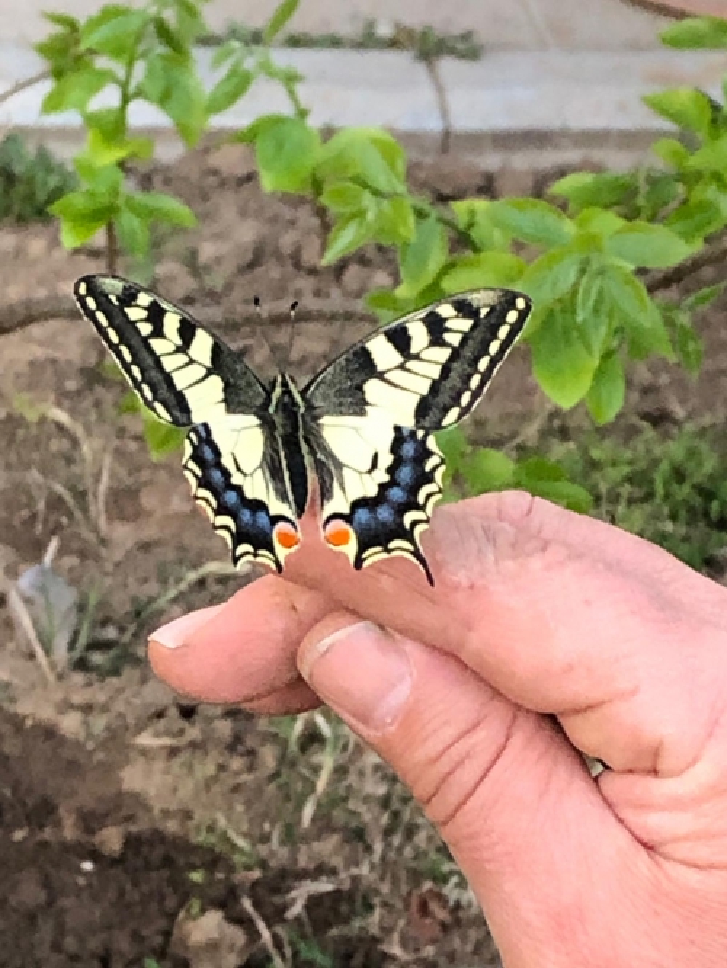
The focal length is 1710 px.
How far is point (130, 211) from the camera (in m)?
0.317
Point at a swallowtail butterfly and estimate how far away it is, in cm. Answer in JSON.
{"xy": [316, 419], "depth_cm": 27.2}
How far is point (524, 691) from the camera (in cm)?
27.5
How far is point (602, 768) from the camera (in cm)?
28.3
